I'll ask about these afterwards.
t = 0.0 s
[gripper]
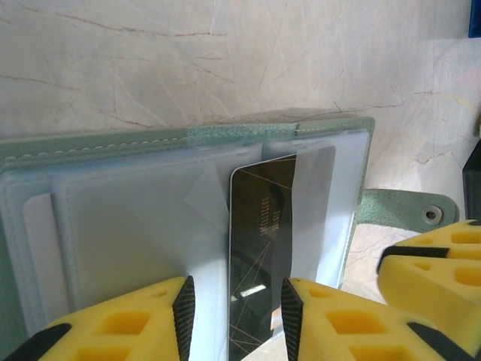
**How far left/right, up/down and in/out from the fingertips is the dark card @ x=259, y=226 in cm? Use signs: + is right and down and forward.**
(+0.8, -0.6, +2.8)

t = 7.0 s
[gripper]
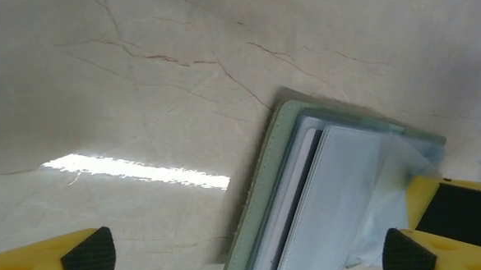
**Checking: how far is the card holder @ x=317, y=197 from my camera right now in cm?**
16.3

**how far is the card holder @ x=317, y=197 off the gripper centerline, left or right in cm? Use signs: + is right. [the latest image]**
+3.5

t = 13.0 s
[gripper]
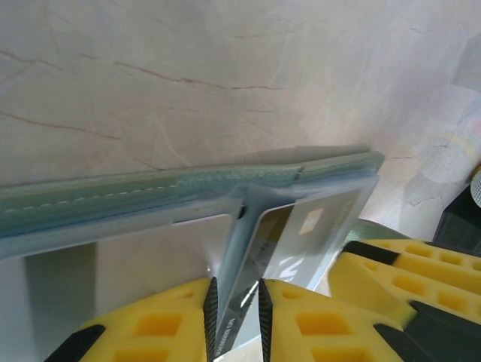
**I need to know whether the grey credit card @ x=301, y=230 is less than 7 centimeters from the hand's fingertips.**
Yes.

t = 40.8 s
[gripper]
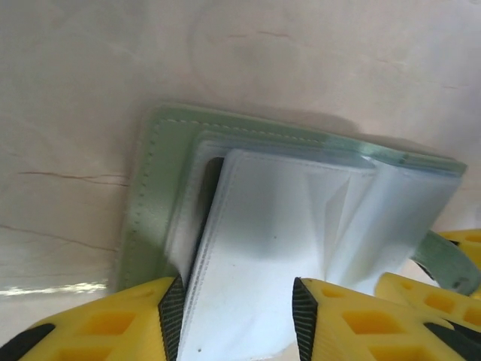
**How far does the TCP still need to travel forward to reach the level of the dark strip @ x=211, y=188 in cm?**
1.2

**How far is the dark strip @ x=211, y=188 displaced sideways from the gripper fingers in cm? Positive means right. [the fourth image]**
-0.8

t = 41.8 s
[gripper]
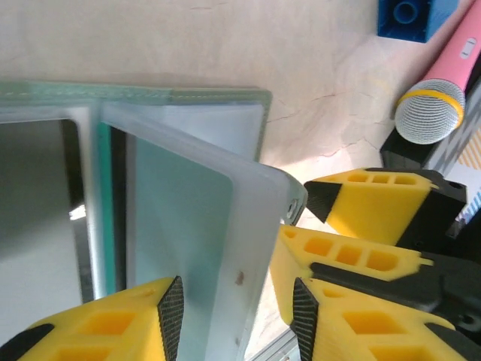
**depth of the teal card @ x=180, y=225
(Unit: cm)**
9.3

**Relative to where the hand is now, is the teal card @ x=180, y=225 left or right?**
left

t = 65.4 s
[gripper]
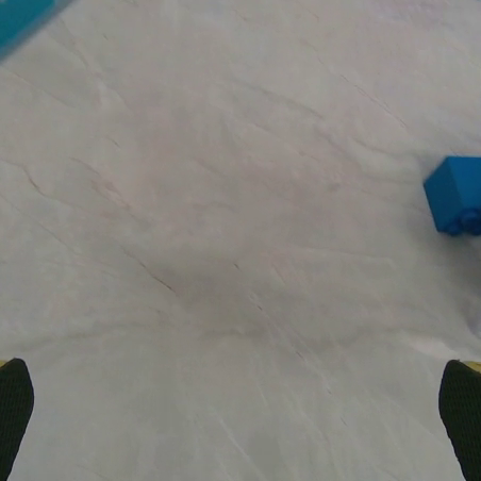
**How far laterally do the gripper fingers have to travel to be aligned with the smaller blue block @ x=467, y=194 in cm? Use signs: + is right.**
+14.1

